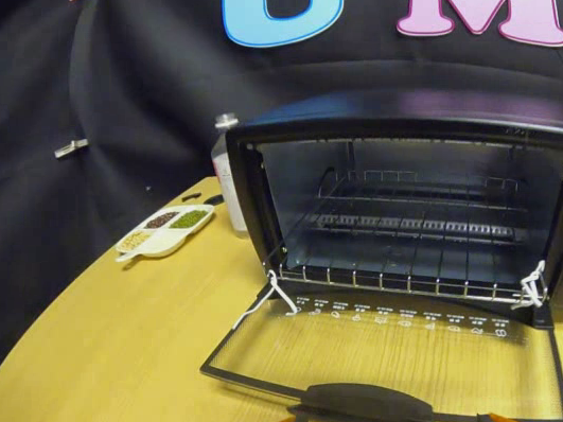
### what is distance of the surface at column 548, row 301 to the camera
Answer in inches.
8.3

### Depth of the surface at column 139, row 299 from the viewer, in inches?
17.1

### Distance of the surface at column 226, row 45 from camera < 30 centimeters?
no

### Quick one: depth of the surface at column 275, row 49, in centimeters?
72.2

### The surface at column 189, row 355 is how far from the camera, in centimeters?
30.6

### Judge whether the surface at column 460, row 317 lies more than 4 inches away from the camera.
yes

